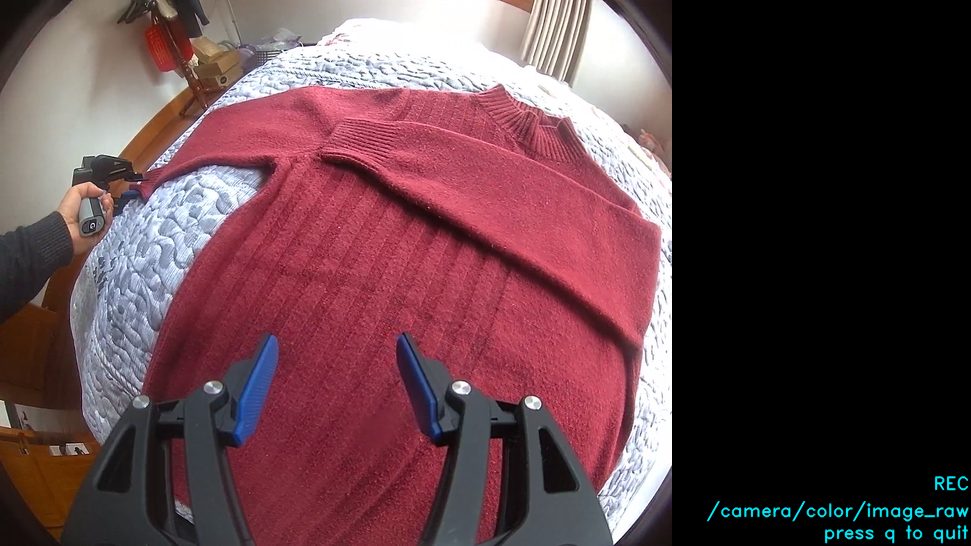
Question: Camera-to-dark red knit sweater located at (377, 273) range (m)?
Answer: About 0.196 m.

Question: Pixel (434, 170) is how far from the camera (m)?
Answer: 0.227 m or so.

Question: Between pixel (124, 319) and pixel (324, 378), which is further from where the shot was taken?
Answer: Pixel (124, 319) is further away.

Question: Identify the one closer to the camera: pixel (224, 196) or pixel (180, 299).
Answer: Pixel (180, 299).

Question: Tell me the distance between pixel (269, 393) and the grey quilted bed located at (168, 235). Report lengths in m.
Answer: They're about 0.177 m apart.

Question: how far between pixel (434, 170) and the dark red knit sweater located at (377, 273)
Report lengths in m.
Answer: Approximately 0.124 m.

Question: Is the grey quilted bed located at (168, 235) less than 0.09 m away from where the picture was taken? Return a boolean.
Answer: False

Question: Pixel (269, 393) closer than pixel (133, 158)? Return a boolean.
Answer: True

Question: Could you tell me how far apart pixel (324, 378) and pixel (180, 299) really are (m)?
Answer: Close to 0.132 m.

